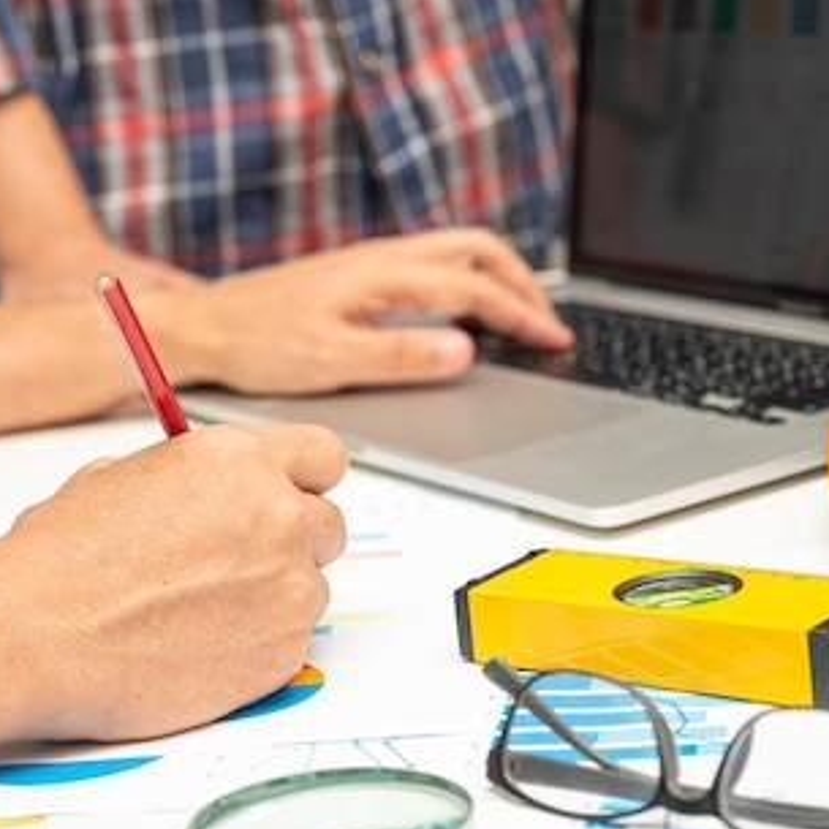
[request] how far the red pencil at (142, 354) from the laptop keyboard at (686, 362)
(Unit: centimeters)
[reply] That's roughly 33.1 centimeters.
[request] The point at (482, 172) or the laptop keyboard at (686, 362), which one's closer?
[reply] Pretty sure it's the laptop keyboard at (686, 362).
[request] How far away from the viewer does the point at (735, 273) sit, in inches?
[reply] It's 55.9 inches away.
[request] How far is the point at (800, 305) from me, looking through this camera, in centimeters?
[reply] Looks like 138.9 centimeters.
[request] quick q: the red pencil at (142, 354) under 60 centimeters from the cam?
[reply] No
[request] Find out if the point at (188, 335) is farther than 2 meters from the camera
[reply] No
